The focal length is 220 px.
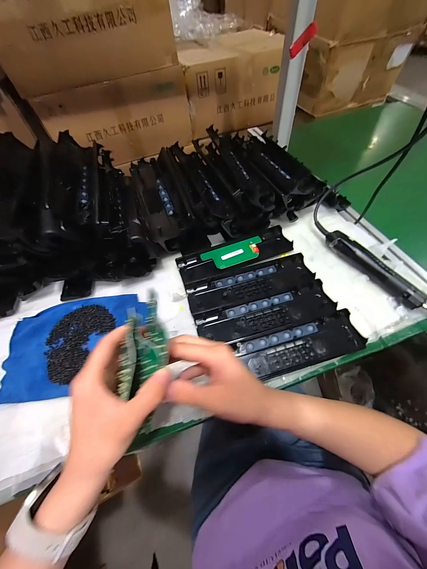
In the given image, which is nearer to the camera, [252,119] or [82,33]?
[82,33]

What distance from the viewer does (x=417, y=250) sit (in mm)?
1305

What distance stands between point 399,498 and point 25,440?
1.539ft

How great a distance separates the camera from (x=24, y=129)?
2.901 feet

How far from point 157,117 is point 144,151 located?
147 millimetres

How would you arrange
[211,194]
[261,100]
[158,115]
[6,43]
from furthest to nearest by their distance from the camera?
[261,100], [158,115], [6,43], [211,194]

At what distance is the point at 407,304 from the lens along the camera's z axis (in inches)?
15.08

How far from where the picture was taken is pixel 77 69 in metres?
0.734

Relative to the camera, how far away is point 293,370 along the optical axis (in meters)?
0.350

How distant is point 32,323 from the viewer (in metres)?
0.405

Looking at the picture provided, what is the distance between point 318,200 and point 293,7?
1.189 ft

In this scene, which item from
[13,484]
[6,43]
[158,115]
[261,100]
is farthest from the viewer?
[261,100]

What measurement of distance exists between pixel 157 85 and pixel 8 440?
3.579 feet

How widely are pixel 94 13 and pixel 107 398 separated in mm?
1037

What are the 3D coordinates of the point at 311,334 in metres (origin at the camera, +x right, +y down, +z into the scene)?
(0.165, 0.084, 0.373)

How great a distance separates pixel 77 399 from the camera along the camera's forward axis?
193mm

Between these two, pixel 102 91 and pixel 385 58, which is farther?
pixel 385 58

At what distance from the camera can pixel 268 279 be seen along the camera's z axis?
1.450ft

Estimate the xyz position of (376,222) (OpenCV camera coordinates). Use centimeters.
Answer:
(103.7, -39.4, 140.4)

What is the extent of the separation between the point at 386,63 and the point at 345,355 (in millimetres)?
1573

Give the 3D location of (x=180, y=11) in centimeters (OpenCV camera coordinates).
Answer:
(-15.5, -128.1, 103.5)

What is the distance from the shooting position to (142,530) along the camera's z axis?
80.8 cm

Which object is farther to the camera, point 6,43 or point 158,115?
point 158,115
